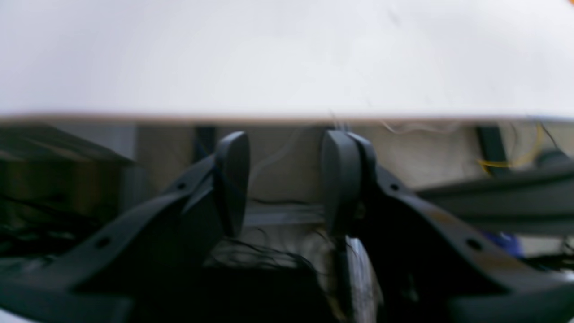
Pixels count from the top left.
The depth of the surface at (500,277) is 4.8 centimetres.
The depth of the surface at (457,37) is 23.5 centimetres.
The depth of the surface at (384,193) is 8.1 centimetres.
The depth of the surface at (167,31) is 23.4 centimetres.
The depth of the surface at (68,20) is 23.6 centimetres.
